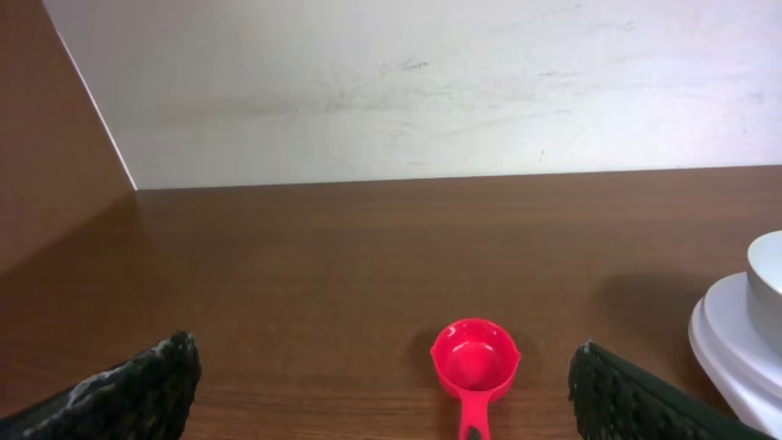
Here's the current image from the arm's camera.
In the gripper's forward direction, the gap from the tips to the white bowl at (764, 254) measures 153 millimeters.
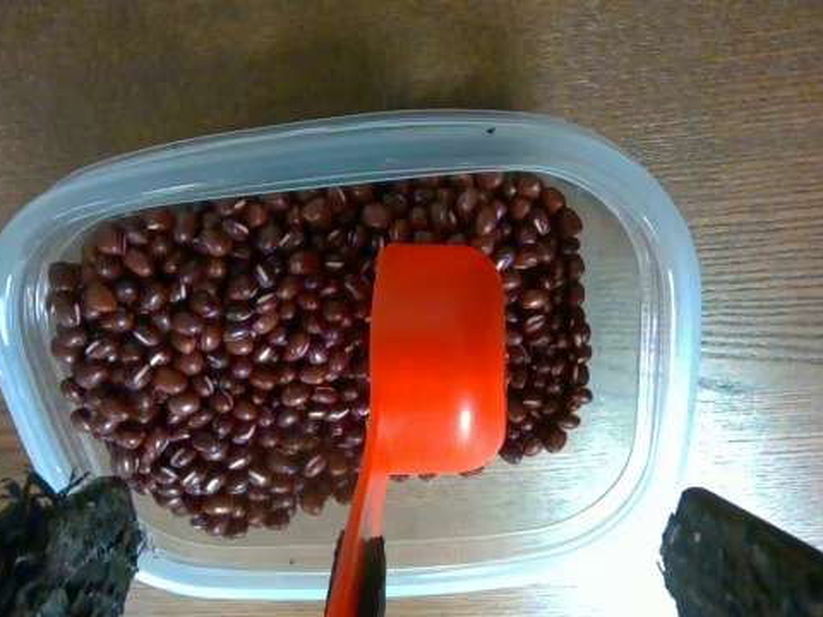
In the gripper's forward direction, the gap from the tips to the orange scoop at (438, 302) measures 42 millimeters.
